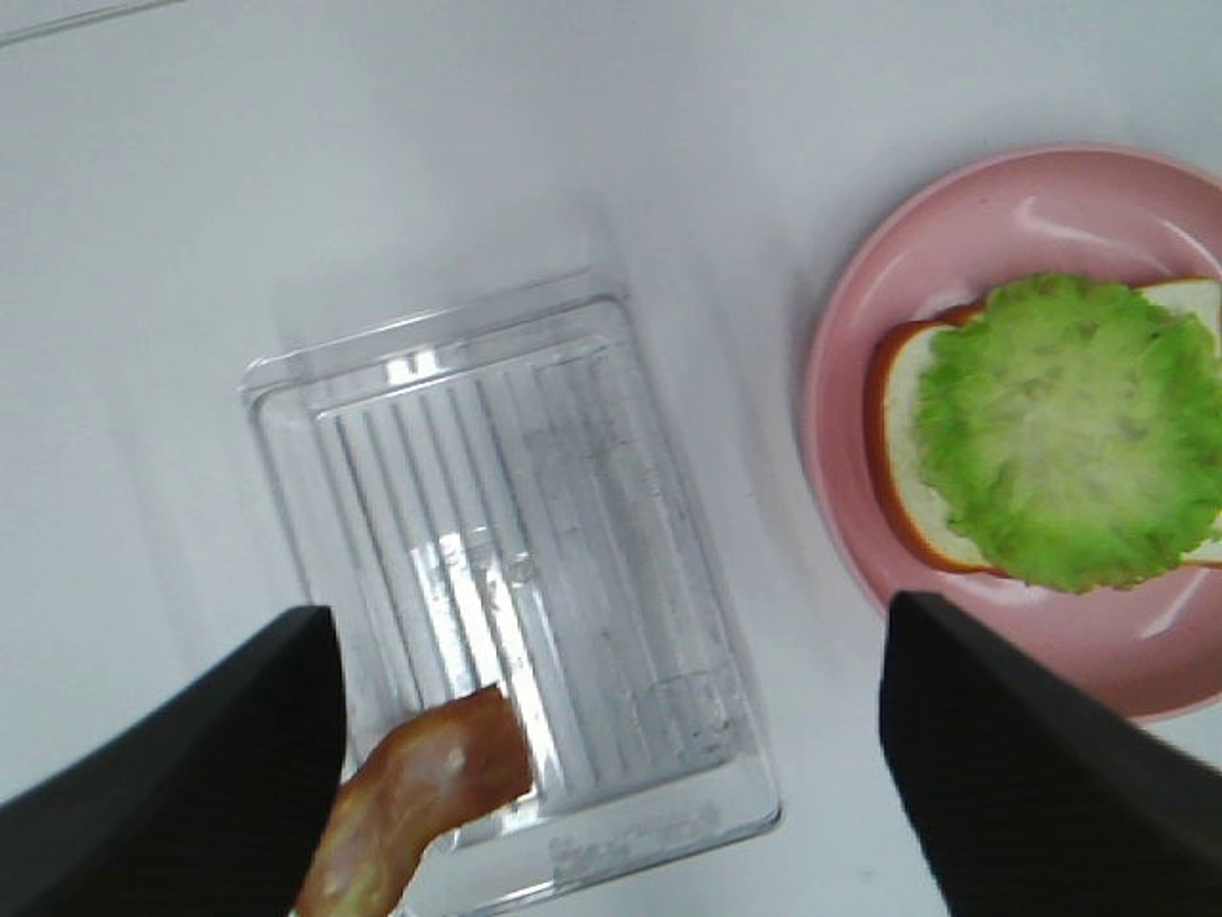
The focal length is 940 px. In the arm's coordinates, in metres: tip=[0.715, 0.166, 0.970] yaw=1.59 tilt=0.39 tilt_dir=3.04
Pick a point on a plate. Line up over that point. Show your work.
Plate: pixel (1127, 214)
Where the gripper would land: (564, 514)
Offset right in the picture ≈ 0.212 m
Offset up in the picture ≈ 0.117 m
Picture right, in the arm's axes = (cos(yaw), sin(yaw)) = (cos(1.59), sin(1.59)) = (-0.019, 1.000)
Picture up, in the arm's axes = (-sin(yaw), cos(yaw)) = (-1.000, -0.019)
Move = offset right * picture right + offset up * picture up = 0.212 * (-0.019, 1.000) + 0.117 * (-1.000, -0.019) = (-0.121, 0.210) m
New position = tip + move = (0.715, 0.166) + (-0.121, 0.210) = (0.594, 0.376) m
Length of the move = sqrt((-0.121)^2 + 0.210^2) = 0.242 m
Lined up to begin with (within 0.02 m)? 0.242 >= 0.02, so no
